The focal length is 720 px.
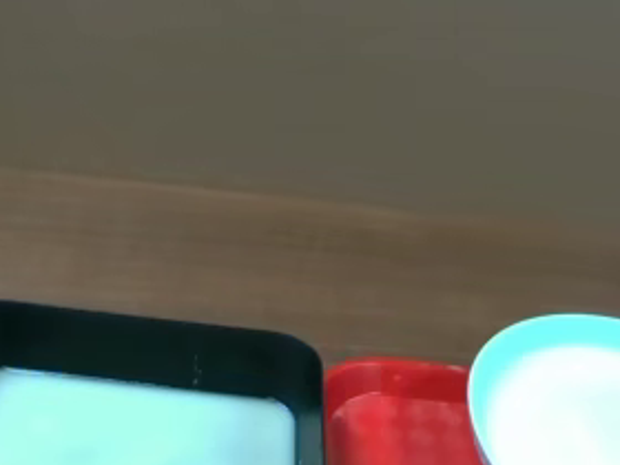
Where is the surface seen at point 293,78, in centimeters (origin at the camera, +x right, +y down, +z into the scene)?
(-1.4, -12.2, 58.4)

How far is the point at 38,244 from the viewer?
495mm

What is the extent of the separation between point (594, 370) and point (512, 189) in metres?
0.247

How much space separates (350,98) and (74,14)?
0.743 ft

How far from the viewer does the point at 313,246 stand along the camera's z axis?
548 mm

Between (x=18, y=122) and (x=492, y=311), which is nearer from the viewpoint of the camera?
(x=492, y=311)

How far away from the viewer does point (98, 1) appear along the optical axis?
55.4cm

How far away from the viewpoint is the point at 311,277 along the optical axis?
0.505 meters

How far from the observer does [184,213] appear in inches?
22.45

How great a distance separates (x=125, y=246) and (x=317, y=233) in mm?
151

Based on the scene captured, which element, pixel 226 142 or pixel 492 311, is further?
pixel 226 142

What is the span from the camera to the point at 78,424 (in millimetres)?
337

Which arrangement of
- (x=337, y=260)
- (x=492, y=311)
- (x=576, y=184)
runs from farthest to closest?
(x=576, y=184) > (x=337, y=260) > (x=492, y=311)

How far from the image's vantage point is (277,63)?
22.76 inches

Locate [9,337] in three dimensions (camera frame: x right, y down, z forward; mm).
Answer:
(-154, 54, 359)

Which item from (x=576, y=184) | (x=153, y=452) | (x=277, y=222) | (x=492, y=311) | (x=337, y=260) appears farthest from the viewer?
(x=576, y=184)

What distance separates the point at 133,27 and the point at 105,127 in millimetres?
87

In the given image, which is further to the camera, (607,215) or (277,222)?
(607,215)

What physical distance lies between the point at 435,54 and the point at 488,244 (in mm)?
158

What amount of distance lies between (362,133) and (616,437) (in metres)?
0.321

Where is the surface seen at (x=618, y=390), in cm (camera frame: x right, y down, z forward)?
(17.2, 8.8, 40.3)

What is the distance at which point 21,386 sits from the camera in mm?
355

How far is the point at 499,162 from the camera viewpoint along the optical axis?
24.38 inches
